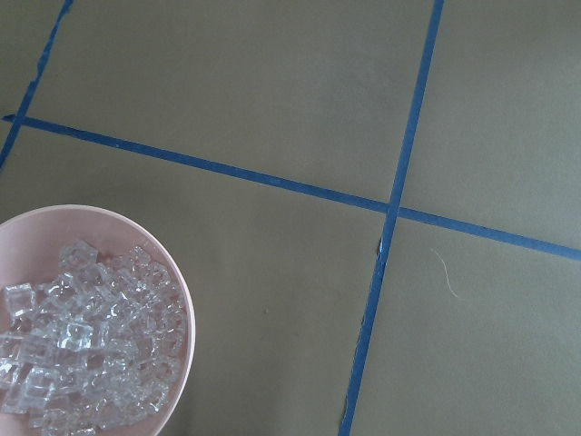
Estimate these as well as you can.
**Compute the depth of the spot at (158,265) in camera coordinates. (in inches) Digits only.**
14.6

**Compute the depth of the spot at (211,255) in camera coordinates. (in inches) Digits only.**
16.2

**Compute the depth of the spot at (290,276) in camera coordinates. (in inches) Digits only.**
16.0

